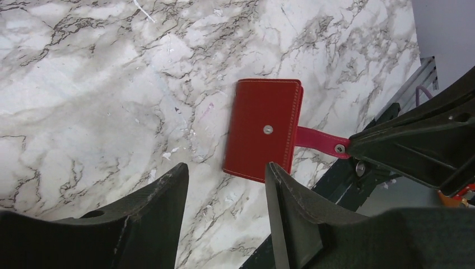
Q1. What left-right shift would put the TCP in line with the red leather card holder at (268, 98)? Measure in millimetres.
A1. 36 millimetres right

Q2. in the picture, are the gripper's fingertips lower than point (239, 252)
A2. no

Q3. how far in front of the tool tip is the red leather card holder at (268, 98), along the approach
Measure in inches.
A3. 4.2 inches

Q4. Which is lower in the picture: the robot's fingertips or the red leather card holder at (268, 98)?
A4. the robot's fingertips

